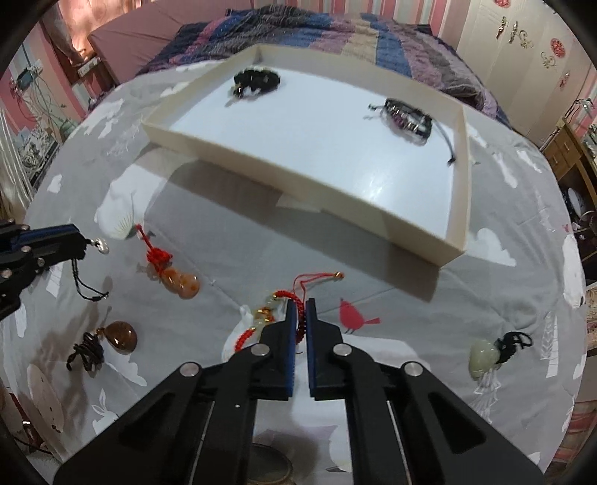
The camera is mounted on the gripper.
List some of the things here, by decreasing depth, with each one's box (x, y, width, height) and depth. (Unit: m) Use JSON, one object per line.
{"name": "white shallow box", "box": [143, 44, 328, 222], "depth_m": 0.208}
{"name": "orange stone pendant", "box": [160, 267, 21, 26], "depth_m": 0.152}
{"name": "orange stone pendant", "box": [178, 273, 22, 26], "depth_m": 0.150}
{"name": "brown stone pendant", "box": [96, 321, 41, 31], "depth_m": 0.129}

